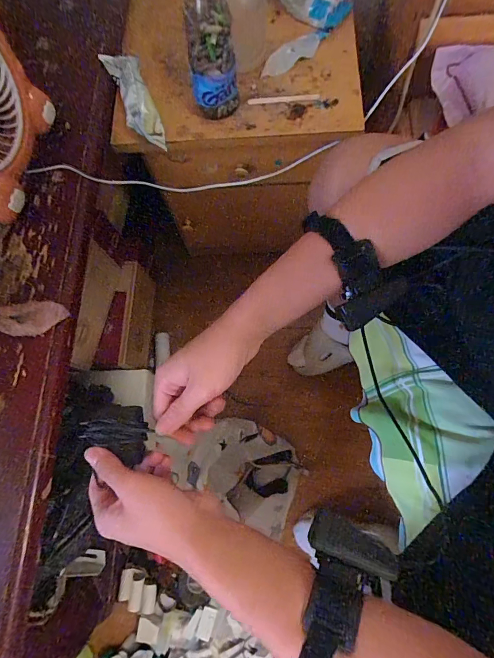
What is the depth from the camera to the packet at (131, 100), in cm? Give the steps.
Edge pixels: (122, 55), (163, 150)
True size across the view ≈ 16.4 cm
Size in pixels = √((163 − 122)² + (150 − 55)²) = 103 px
Focal length ≈ 360 px
Distance = focal length × true size ÷ size in pixels = 360 × 16.4 ÷ 103 = 57.3 cm
